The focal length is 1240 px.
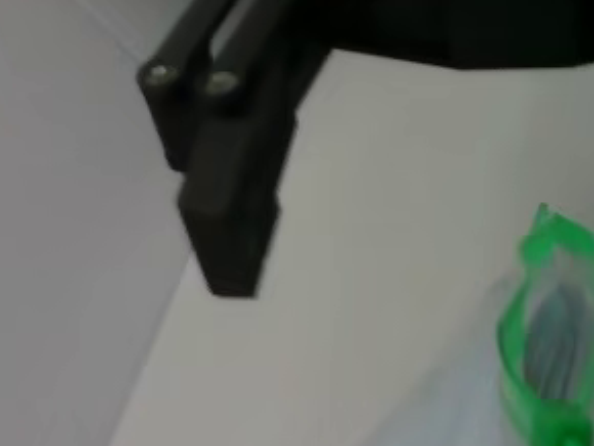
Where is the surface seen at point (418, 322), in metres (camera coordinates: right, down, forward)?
(0.049, 0.040, 0.501)

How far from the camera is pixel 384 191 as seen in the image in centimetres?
63.2

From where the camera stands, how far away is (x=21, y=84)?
762 mm

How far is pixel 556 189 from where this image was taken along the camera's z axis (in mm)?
490

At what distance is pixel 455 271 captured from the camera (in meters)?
0.509

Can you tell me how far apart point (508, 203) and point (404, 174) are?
0.392 feet

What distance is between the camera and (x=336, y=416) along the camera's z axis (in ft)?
1.630

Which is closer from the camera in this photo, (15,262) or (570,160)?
(570,160)

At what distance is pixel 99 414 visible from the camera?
676 mm

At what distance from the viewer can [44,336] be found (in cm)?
67.4

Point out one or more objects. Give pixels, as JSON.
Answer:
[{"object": "bright green plastic zipper strip", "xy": [570, 430]}]

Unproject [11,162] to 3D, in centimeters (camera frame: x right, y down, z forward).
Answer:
(-16.6, -3.5, 72.1)

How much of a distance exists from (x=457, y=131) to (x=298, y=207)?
0.132 metres

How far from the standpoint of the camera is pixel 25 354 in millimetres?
657

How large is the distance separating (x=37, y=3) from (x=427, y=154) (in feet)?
1.049

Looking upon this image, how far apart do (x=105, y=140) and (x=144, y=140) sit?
0.038 meters
